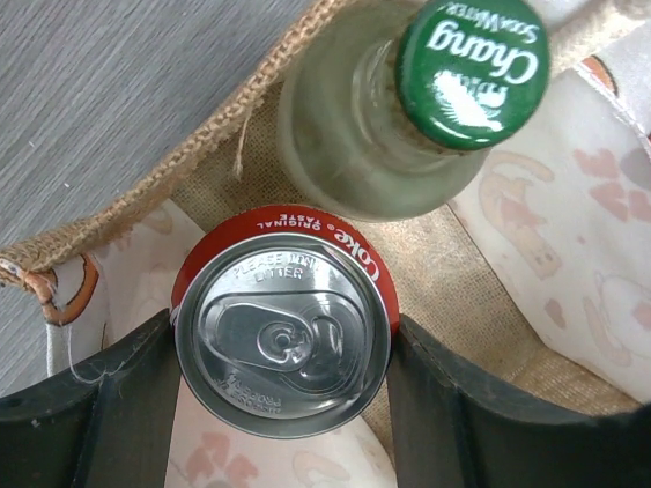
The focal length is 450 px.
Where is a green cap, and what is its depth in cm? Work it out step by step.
Pixel: (471, 66)
Edge pixels: (394, 71), (548, 71)
Apparent span = 548 - 394 = 154 px
Real span ≈ 2.5 cm
Depth = focal length * real span / apparent span = 450 * 2.5 / 154 = 7.3 cm
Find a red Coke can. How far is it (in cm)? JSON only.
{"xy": [282, 344], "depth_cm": 12.1}
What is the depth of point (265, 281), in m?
0.118
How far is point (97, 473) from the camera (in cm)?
7.9
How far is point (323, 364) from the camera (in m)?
0.122
